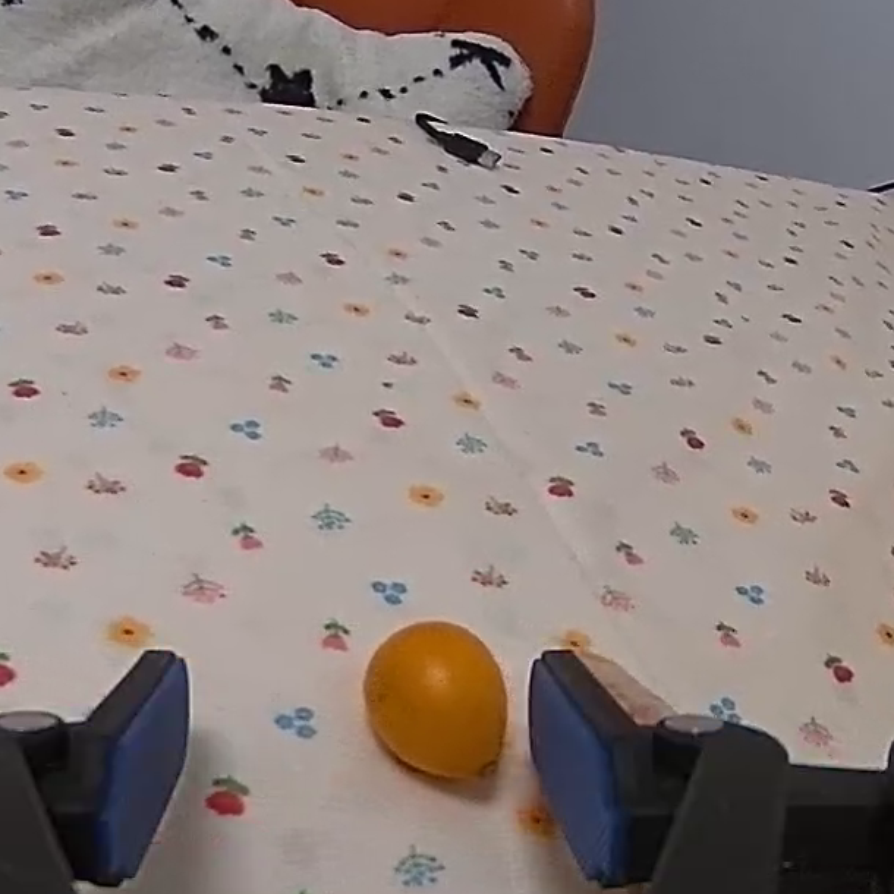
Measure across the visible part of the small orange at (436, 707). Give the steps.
Physical size ≈ 2.7 cm
Opposite edges: (436, 620), (436, 780)
Size in pixels = 780 - 620 = 160 px
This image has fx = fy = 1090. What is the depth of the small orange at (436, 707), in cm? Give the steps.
Depth = focal length × physical size / size in pixels = 1090 × 2.7 / 160 = 18.4 cm
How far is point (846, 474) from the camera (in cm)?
30.3
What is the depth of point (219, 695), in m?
0.186
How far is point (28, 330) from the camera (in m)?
0.270
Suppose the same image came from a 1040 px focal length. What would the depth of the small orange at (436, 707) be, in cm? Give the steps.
Depth = focal length × physical size / size in pixels = 1040 × 2.7 / 160 = 17.6 cm
